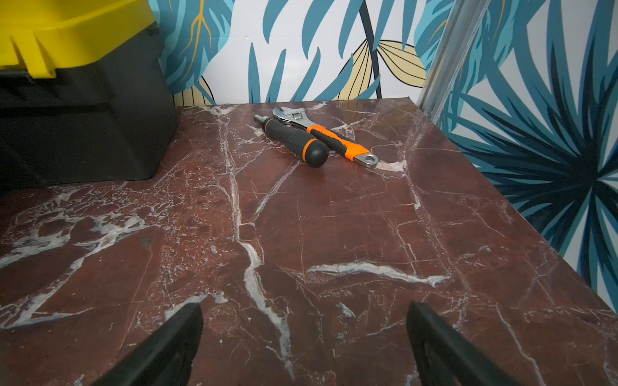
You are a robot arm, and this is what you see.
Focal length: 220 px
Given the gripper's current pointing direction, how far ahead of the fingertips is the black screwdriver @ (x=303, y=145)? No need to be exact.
22 centimetres or so.
